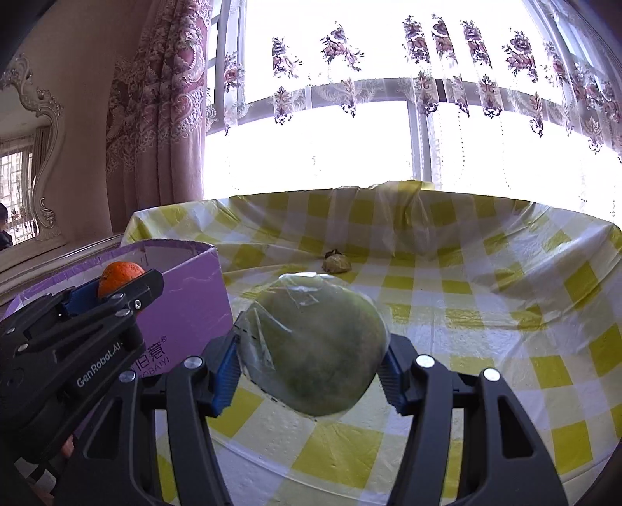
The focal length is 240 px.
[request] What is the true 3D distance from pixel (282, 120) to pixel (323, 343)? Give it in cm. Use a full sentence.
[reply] The direct distance between pixel (282, 120) and pixel (323, 343) works out to 70.0 cm.
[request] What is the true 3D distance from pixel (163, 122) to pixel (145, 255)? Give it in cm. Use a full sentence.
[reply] The direct distance between pixel (163, 122) and pixel (145, 255) works out to 41.4 cm.
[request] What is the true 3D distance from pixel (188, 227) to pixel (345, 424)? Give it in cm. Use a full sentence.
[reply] The direct distance between pixel (188, 227) and pixel (345, 424) works out to 50.6 cm.
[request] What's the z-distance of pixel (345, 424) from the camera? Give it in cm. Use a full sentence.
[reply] The range from the camera to pixel (345, 424) is 16.5 cm.
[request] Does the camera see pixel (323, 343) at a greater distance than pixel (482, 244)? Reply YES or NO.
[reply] NO.
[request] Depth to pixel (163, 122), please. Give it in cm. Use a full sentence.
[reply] Along the camera's viewing axis, pixel (163, 122) is 51.5 cm out.
